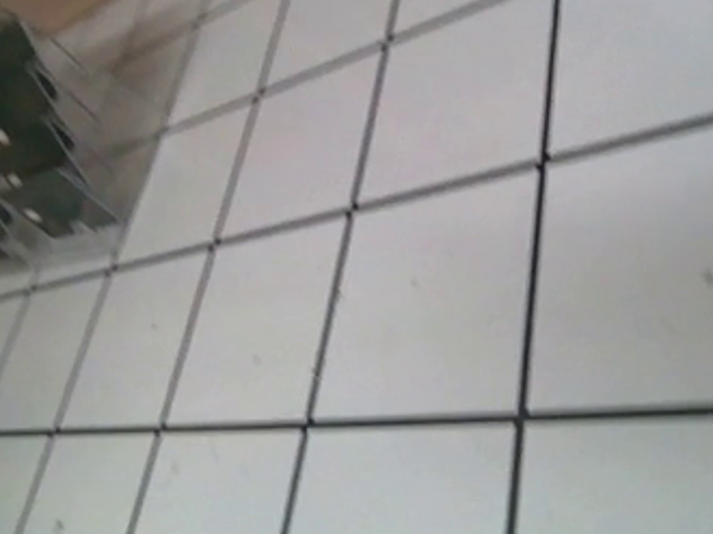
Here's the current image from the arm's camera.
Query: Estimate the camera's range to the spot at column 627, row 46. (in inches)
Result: ~12.8 in.
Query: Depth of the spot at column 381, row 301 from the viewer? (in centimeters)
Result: ~35.6 cm.
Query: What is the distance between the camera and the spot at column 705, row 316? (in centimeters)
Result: ~26.1 cm.
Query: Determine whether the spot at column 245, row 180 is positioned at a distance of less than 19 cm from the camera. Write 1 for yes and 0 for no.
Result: 0
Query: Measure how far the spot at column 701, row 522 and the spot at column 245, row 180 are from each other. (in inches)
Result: ~11.8 in.
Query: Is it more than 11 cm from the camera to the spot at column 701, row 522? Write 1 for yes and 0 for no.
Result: 1
